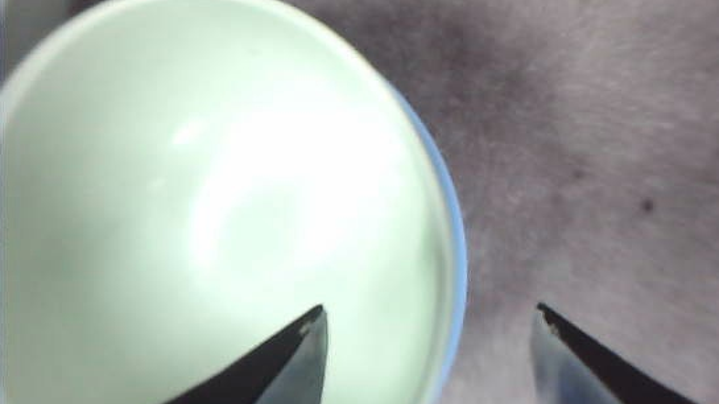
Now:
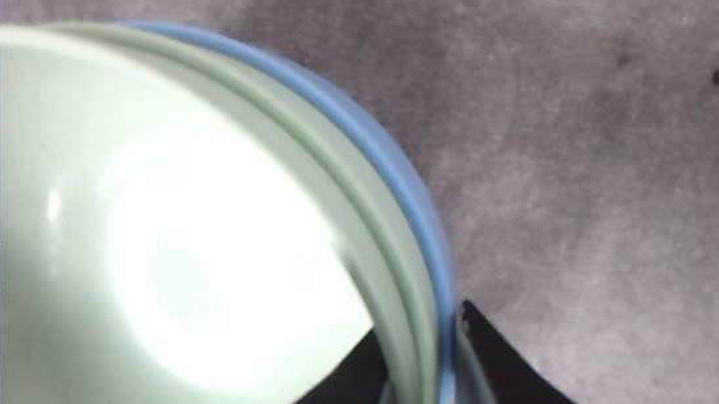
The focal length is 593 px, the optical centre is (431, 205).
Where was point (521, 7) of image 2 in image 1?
[505, 113]
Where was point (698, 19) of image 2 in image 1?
[641, 157]
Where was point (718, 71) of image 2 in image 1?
[649, 201]
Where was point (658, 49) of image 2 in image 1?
[607, 173]
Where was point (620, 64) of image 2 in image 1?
[576, 177]
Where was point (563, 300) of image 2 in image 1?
[492, 365]
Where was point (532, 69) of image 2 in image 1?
[504, 164]
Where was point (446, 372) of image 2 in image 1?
moved
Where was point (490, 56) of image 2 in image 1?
[471, 145]
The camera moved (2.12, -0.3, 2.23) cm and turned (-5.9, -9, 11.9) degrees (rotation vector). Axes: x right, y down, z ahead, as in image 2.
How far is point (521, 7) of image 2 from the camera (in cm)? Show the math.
Same point in image 1: (505, 113)
Lens distortion: small
Without the rotation = (505, 113) rotated by (5.9, 9, -11.9) degrees = (576, 22)
Parallax in x = 576 - 521 = 55 px
Pixels from centre = 576 - 431 = 145 px
Depth = (focal length × move right - pixels from centre × move ahead) / parallax = (593 × 2.12 - 145 × 2.23) / 55 = (1257.16 - 323.35) / 55 = 933.81 / 55 = 17.0 cm
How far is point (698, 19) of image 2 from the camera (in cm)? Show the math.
Same point in image 1: (641, 157)
Lens distortion: small
Without the rotation = (641, 157) rotated by (5.9, 9, -11.9) degrees = (735, 33)
Parallax in x = 735 - 698 = 37 px
Pixels from centre = 735 - 431 = 304 px
Depth = (focal length × move right - pixels from centre × move ahead) / parallax = (593 × 2.12 - 304 × 2.23) / 37 = (1257.16 - 677.92) / 37 = 579.24 / 37 = 15.7 cm
